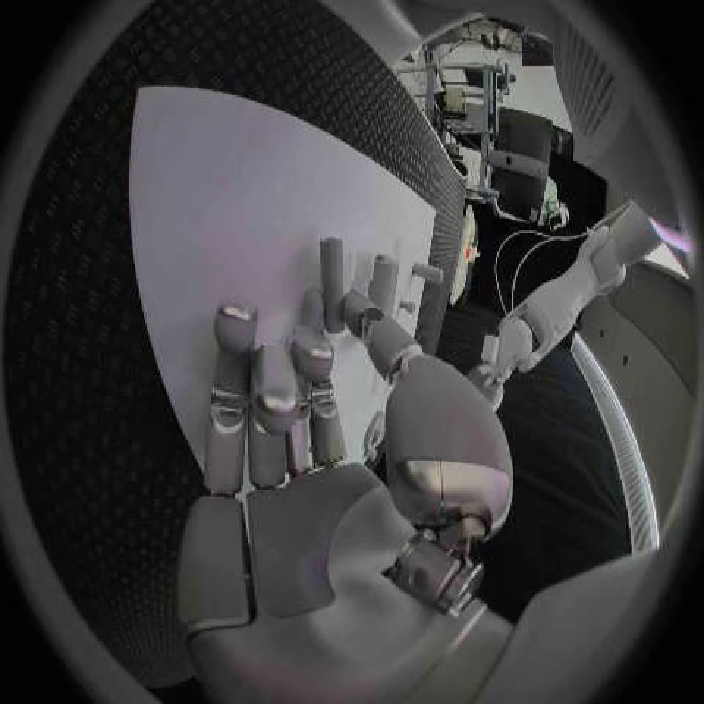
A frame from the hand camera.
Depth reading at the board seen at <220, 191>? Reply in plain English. 66 mm.
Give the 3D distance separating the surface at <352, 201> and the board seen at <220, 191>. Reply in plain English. It's about 99 mm.
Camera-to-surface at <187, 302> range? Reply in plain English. I'd say 69 mm.
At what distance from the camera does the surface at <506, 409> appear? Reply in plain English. Its depth is about 1080 mm.
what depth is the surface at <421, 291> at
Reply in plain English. Looks like 345 mm.
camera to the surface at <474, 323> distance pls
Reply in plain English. Somewhere near 1848 mm.
